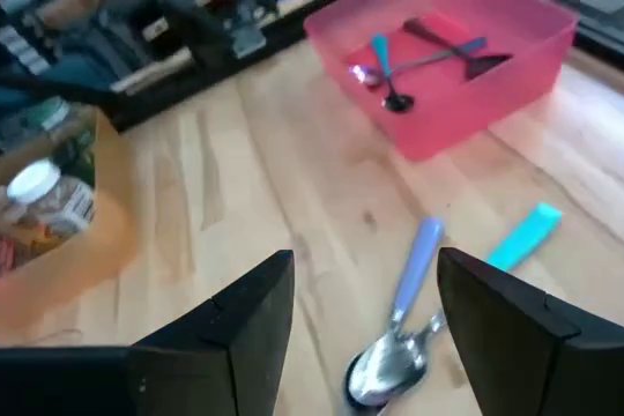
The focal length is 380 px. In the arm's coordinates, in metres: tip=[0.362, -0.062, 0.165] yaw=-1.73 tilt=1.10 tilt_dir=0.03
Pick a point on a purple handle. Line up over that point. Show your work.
Purple handle: at (430, 231)
Where the gripper would land: (459, 412)
Gap right in the picture ≈ 0.004 m
Gap up in the picture ≈ 0.130 m
Picture right, in the arm's axes = (cos(yaw), sin(yaw)) = (cos(-1.73), sin(-1.73)) = (-0.159, -0.987)
Picture up, in the arm's axes = (-sin(yaw), cos(yaw)) = (0.987, -0.159)
Move = gap right * picture right + gap up * picture up = 0.004 * (-0.159, -0.987) + 0.130 * (0.987, -0.159) = (0.128, -0.025) m
Target = tip + move = (0.362, -0.062) + (0.128, -0.025) = (0.490, -0.087) m
Length of the move = sqrt(0.128^2 + (-0.025)^2) = 0.130 m
Already lined up (within 0.02 m)? 0.130 >= 0.02, so no
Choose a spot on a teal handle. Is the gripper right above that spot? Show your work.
Teal handle: at (536, 227)
Where the gripper would land: (459, 412)
Gap right in the picture ≈ 0.082 m
Gap up in the picture ≈ 0.118 m
Picture right, in the arm's axes = (cos(yaw), sin(yaw)) = (cos(-1.73), sin(-1.73)) = (-0.159, -0.987)
Picture up, in the arm's axes = (-sin(yaw), cos(yaw)) = (0.987, -0.159)
Move = gap right * picture right + gap up * picture up = 0.082 * (-0.159, -0.987) + 0.118 * (0.987, -0.159) = (0.103, -0.100) m
Target = tip + move = (0.362, -0.062) + (0.103, -0.100) = (0.465, -0.162) m
Length of the move = sqrt(0.103^2 + (-0.100)^2) = 0.144 m
Lined up (within 0.02 m)? 0.144 >= 0.02, so no
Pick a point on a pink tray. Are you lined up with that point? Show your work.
Pink tray: at (526, 27)
Where the gripper would land: (459, 412)
Gap right in the picture ≈ 0.141 m
Gap up in the picture ≈ 0.335 m
Picture right, in the arm's axes = (cos(yaw), sin(yaw)) = (cos(-1.73), sin(-1.73)) = (-0.159, -0.987)
Picture up, in the arm's axes = (-sin(yaw), cos(yaw)) = (0.987, -0.159)
Move = gap right * picture right + gap up * picture up = 0.141 * (-0.159, -0.987) + 0.335 * (0.987, -0.159) = (0.308, -0.192) m
Target = tip + move = (0.362, -0.062) + (0.308, -0.192) = (0.670, -0.254) m
Length of the move = sqrt(0.308^2 + (-0.192)^2) = 0.363 m
Lined up (within 0.02 m)? 0.363 >= 0.02, so no
